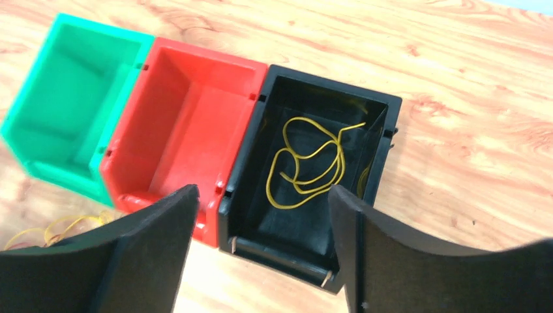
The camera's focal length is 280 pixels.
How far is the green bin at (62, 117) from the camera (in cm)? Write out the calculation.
Actual span ≈ 17.9 cm
Edges: (53, 182), (93, 21)
Span in the image = √((93 - 53)² + (182 - 21)²) = 166 px
Distance from the camera = focal length × actual span / span in the image = 280 × 17.9 / 166 = 30.2 cm
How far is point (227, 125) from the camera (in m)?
0.331
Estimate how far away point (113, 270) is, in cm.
7.2
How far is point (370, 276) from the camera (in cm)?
8.6
